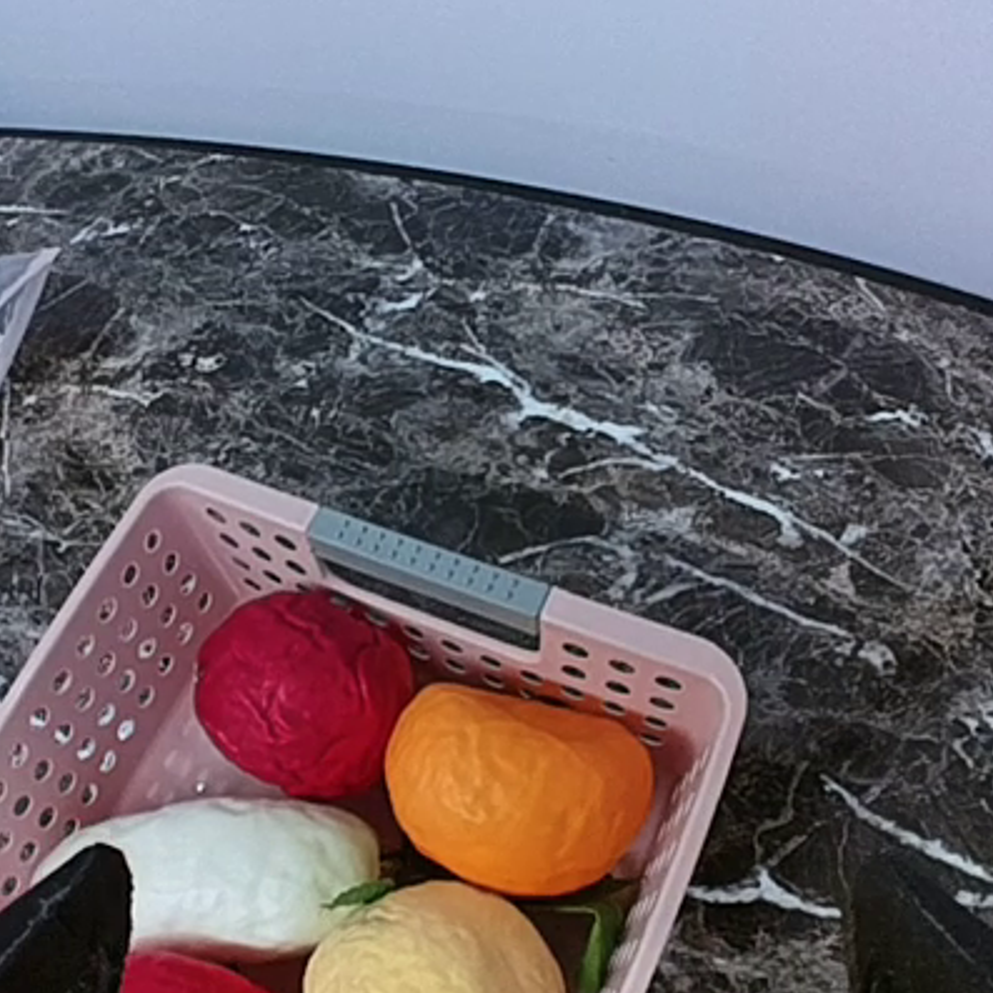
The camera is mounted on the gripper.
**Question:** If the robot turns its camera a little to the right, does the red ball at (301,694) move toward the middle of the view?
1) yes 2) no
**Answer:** 2

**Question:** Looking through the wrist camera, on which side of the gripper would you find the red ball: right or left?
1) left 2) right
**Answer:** 1

